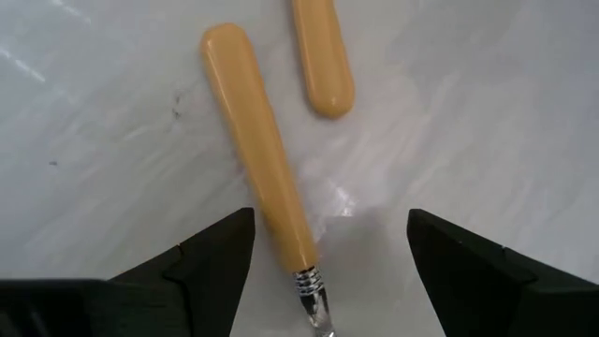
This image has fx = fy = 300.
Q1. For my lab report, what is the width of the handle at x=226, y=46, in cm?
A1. 1.7 cm

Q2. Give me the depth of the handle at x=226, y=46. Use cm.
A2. I'd say 11.2 cm.

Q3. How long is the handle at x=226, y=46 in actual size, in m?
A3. My estimate is 0.096 m.

